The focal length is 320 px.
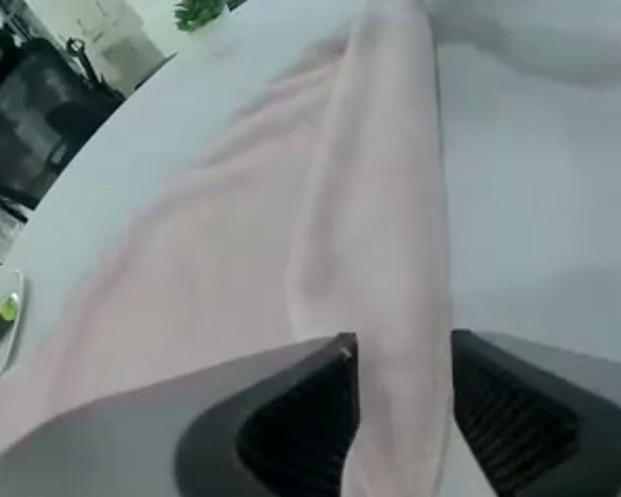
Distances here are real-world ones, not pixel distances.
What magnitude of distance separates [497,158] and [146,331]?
0.24m

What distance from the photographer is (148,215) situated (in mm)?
276

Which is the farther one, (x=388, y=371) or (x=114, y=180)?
(x=114, y=180)

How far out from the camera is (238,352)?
17.3 centimetres

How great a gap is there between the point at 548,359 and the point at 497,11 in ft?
0.91

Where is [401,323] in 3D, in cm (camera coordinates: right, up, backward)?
(3.8, -3.4, -13.6)

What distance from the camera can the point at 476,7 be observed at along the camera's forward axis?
0.20m

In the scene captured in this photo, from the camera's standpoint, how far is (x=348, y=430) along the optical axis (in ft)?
0.36

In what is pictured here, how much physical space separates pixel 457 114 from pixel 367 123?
59mm

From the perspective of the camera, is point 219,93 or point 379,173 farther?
point 219,93

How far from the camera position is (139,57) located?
264.2cm

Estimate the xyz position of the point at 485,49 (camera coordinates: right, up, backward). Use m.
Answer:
(0.124, 0.146, -0.178)

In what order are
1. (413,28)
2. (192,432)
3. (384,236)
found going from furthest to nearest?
1. (413,28)
2. (384,236)
3. (192,432)

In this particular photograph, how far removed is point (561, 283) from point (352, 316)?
96 mm

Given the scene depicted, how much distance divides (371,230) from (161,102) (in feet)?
1.25

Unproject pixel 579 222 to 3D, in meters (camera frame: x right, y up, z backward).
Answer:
(0.120, 0.007, -0.110)

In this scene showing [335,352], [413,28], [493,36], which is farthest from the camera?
[413,28]

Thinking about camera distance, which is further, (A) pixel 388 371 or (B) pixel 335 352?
(A) pixel 388 371

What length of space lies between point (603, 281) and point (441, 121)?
5.05 inches

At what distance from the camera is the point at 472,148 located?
15.3cm

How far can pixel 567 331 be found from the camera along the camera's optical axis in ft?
0.33

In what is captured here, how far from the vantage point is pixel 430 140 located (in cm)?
16.5

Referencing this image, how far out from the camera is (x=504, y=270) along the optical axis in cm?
12.2
